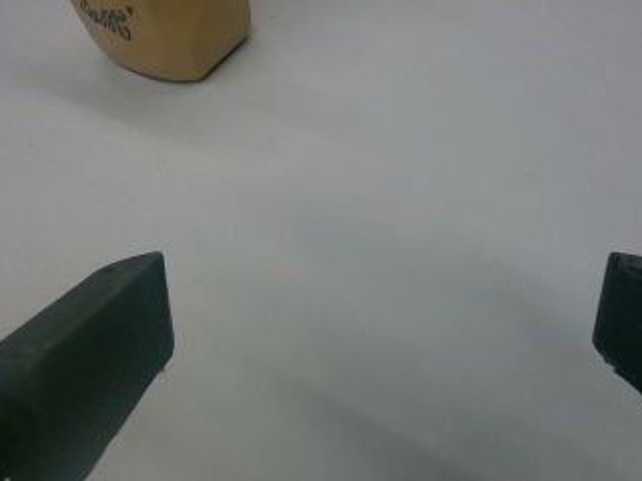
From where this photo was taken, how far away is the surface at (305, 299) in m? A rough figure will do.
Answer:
0.15
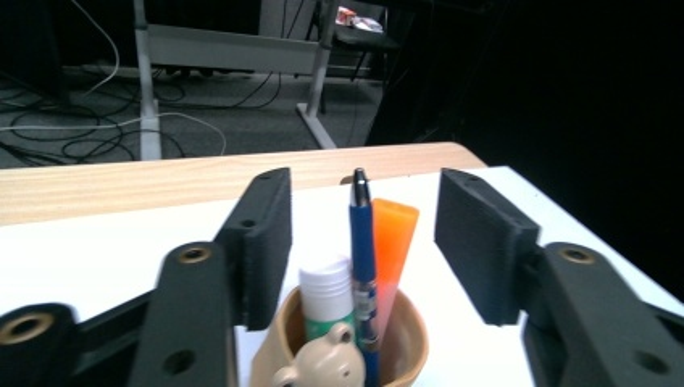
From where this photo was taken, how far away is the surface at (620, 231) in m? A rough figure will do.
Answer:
0.93
